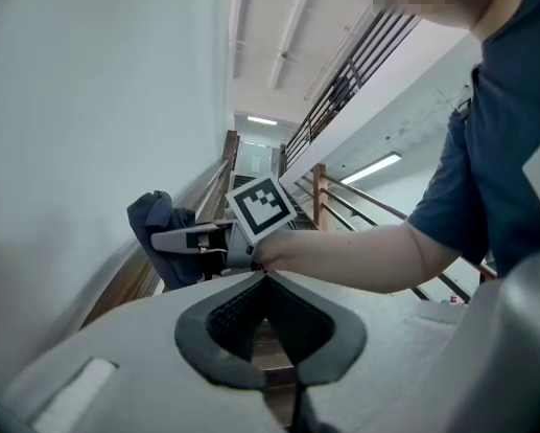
How far is the spot at [310, 154] from where the picture was taken? (in cm) Leave out the unit.
Answer:
238.0
please estimate depth for the spot at [378, 204]
(in cm) Leave out the unit.
Answer:
121.3
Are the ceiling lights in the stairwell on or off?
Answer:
At least some are on
How far is the spot at [161, 67] from where the picture was taken? (in cm) Leave out the unit.
Answer:
22.3
Distance of the point at [149, 218] from the lens? (in cm) Leave out the unit.
Answer:
17.4
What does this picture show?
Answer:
A gripper's-eye view of a stairwell with white walls and railings, where a person in a dark blue short-sleeved top reaches out an arm beside a device bearing a black-and-white square marker.
